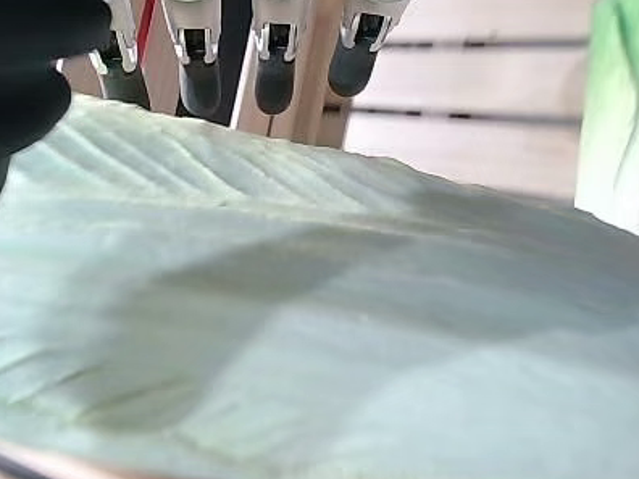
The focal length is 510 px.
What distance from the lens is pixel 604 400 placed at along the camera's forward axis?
5.07 inches

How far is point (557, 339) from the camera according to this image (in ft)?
0.423

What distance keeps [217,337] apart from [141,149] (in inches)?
2.10

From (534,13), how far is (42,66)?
1.980 feet

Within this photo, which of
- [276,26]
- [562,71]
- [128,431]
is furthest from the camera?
[562,71]

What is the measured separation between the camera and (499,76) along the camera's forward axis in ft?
1.872

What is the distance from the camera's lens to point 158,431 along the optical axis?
11.9 centimetres

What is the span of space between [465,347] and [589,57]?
1.499ft

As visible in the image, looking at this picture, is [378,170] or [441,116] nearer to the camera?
[378,170]

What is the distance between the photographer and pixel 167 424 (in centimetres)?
12.0

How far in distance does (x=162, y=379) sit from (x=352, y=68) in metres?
0.116

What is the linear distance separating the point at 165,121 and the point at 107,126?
1.5cm

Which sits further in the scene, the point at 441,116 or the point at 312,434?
the point at 441,116

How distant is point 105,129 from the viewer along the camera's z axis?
13.0cm

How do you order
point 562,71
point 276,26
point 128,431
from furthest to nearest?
point 562,71 > point 276,26 > point 128,431

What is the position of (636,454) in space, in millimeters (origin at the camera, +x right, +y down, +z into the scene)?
(71, 49, 131)

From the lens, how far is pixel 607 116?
1.558ft

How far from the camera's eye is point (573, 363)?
0.422 feet

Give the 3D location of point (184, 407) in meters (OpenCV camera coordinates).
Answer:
(-0.032, 0.041, 0.120)

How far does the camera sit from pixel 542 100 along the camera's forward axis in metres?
0.553

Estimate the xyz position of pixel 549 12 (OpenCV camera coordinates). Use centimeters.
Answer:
(22.6, -22.8, 55.8)

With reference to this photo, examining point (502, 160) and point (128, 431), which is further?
point (502, 160)

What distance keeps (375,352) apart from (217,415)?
0.133ft
